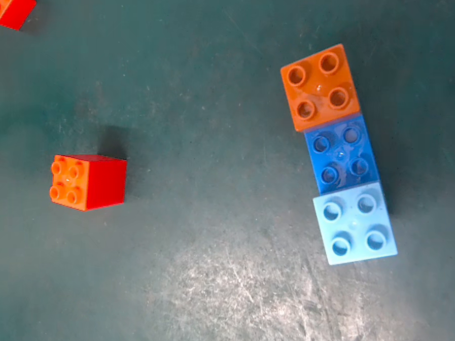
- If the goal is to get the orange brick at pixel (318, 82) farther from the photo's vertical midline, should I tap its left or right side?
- left
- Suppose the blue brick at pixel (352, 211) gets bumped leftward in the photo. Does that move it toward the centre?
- yes
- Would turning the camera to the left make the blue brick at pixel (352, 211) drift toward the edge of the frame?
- yes
